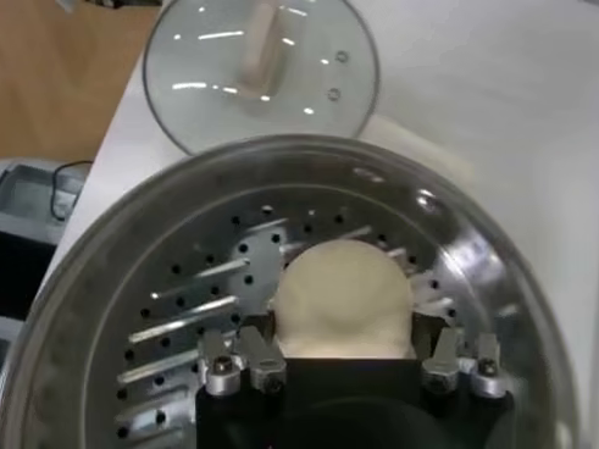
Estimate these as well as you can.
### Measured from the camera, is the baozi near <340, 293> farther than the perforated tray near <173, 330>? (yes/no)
No

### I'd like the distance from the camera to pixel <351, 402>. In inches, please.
Somewhere near 5.4 in.

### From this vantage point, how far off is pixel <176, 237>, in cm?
29.2 cm or so.

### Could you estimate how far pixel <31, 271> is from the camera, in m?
0.862 m from the camera.

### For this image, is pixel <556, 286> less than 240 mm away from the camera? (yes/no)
No

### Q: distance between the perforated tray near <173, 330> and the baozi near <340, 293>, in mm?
I get 132 mm.

